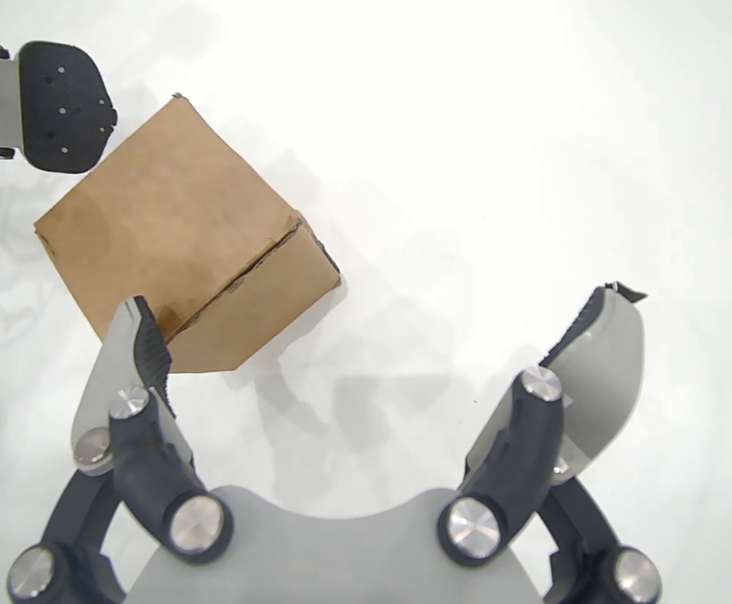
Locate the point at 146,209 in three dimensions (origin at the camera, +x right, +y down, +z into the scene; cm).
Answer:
(-7.9, -3.3, 12.5)

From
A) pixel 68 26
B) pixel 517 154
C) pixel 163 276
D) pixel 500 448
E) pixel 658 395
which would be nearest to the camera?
pixel 500 448

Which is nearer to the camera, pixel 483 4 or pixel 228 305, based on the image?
pixel 228 305

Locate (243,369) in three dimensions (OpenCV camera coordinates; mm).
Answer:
(-68, 36, 201)

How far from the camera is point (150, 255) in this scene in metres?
0.125

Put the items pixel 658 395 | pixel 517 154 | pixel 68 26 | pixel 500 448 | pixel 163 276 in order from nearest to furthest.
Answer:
pixel 500 448 → pixel 163 276 → pixel 658 395 → pixel 517 154 → pixel 68 26

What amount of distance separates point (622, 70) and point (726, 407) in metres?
0.185

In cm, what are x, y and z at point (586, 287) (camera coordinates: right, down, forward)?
(10.9, -0.7, 18.3)

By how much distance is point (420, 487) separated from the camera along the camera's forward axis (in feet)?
0.592

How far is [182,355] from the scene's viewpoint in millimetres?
139

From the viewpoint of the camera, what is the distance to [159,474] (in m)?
0.068

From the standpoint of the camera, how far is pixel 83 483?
0.243 ft

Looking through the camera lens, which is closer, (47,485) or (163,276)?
(163,276)

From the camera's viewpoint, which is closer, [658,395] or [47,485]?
[658,395]

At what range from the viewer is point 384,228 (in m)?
0.202

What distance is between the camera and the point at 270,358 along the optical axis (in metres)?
0.200

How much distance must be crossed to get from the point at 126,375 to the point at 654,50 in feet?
0.983

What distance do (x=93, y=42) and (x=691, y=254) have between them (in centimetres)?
43.2

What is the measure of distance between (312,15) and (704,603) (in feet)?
1.267

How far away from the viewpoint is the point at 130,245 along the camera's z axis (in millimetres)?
128

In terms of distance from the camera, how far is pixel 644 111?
191mm

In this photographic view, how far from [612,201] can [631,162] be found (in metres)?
0.025

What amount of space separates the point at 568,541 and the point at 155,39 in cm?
36.5
